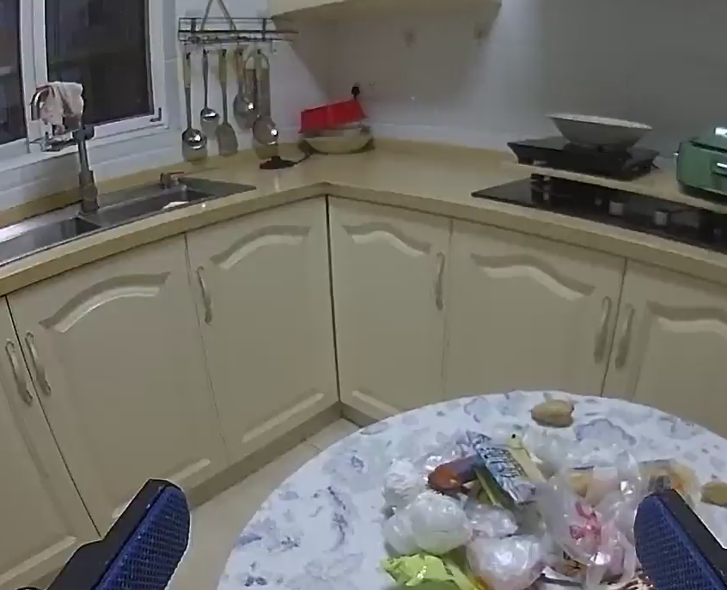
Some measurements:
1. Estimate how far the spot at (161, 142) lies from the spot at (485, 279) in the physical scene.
45.2 inches
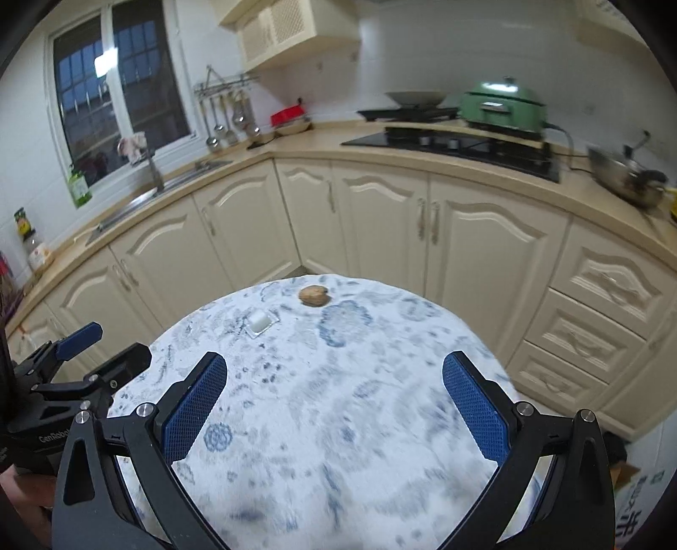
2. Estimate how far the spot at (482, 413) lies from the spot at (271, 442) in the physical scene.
9.2 inches
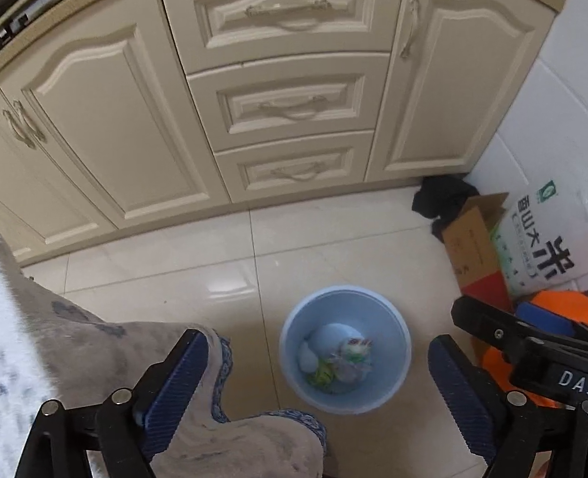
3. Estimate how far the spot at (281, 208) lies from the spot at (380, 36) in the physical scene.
24.3 inches
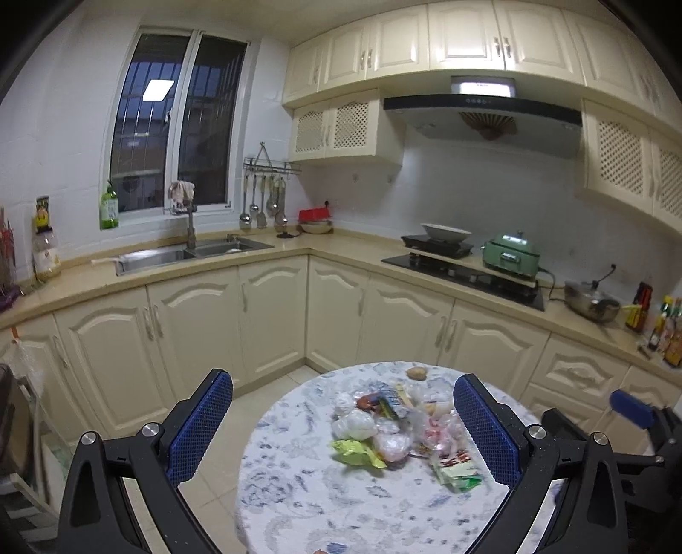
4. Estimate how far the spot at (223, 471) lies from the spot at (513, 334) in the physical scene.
52.0 inches
